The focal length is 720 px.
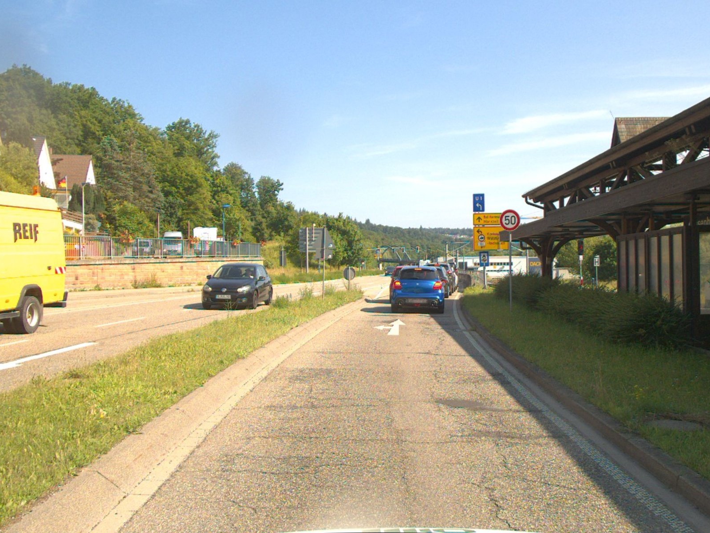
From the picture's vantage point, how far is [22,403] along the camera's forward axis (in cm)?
656

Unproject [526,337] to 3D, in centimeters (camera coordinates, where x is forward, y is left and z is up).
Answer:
(1258, -304, -119)

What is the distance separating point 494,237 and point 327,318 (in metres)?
19.5

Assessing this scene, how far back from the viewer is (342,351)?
12216 mm

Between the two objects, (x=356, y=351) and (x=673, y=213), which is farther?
(x=673, y=213)

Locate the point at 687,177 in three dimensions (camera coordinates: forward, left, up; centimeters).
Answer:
(1207, -570, 144)

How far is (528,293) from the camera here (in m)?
21.4

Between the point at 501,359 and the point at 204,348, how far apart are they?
15.0ft

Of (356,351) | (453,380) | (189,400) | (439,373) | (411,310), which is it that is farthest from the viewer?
(411,310)

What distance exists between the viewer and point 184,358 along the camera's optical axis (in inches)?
361

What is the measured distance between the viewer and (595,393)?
7477 millimetres

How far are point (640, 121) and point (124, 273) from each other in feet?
78.8

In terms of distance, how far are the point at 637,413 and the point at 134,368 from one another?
201 inches

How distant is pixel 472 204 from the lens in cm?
3618

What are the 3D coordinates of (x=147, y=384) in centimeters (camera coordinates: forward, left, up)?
(715, 204, -111)

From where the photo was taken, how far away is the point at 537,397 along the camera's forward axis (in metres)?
8.06

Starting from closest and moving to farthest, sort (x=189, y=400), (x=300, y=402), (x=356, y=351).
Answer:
(x=189, y=400)
(x=300, y=402)
(x=356, y=351)

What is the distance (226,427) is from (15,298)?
963 centimetres

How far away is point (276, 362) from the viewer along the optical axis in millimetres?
10735

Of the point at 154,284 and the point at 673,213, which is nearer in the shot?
the point at 673,213

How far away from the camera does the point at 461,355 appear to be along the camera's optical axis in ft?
38.2

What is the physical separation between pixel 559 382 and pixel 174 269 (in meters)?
33.6

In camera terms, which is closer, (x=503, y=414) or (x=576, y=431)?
(x=576, y=431)
